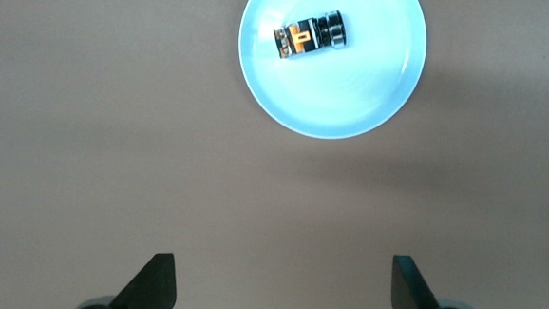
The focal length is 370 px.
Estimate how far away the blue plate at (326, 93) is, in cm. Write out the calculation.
Real size ≈ 18.6 cm
Opposite edges: (239, 42), (425, 42)
Apparent size = 425 - 239 = 186 px
Distance from the camera = focal length × real size / apparent size = 370 × 18.6 / 186 = 37.0 cm
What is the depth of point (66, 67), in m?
0.395
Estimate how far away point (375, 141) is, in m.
0.403
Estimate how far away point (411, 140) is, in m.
0.402
